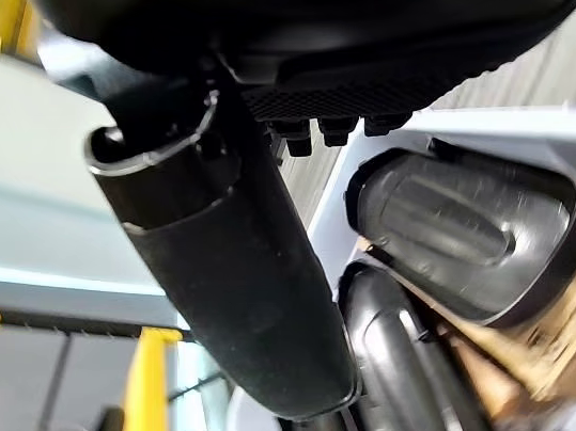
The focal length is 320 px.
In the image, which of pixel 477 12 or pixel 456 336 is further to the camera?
pixel 456 336

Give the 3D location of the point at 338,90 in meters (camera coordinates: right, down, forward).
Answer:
(0.010, -0.024, 0.064)

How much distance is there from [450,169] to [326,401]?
12.22 inches

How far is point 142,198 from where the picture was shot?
0.058 m

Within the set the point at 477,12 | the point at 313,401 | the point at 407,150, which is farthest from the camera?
the point at 407,150

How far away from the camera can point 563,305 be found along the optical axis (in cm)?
22.6

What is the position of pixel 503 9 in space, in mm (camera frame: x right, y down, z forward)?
(30, -29, 46)

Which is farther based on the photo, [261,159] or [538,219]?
[538,219]

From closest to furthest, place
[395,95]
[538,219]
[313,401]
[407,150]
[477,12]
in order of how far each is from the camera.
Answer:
[477,12]
[395,95]
[313,401]
[538,219]
[407,150]

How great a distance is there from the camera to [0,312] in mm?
742

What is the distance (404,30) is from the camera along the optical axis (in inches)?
1.93

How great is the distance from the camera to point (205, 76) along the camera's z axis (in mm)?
57

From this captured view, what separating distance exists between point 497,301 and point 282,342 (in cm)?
24.1

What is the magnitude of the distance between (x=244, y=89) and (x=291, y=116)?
1.6cm

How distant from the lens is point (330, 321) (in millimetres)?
87

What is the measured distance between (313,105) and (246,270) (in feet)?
0.126

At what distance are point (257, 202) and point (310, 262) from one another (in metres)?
0.024

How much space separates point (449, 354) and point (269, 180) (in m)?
0.334

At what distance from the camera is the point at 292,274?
0.075 m

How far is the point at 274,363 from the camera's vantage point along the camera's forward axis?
0.081 meters

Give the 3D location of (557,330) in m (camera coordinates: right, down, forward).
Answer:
(0.198, 0.085, 0.225)

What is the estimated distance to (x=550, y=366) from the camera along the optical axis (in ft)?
0.721
